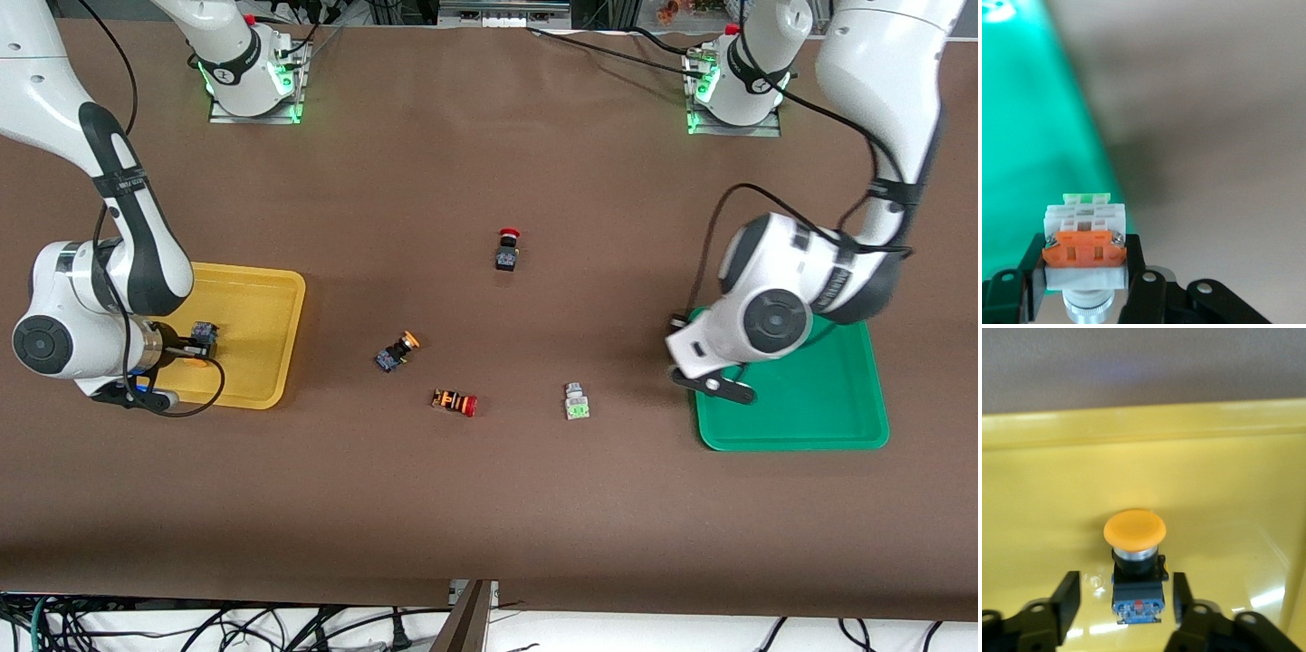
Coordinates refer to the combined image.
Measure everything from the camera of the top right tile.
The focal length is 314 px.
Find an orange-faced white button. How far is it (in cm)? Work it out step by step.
Location: (1085, 243)
Edges: (1044, 260), (1126, 257)
Apparent span = sqrt((1126 - 1044)^2 + (260 - 257)^2) = 82 px
Physical span ≈ 3.5 cm
Distance from the camera = focal length * physical span / apparent span = 314 * 3.5 / 82 = 13.4 cm
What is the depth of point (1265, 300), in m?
0.297
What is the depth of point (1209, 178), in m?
0.252
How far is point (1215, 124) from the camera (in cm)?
23.5
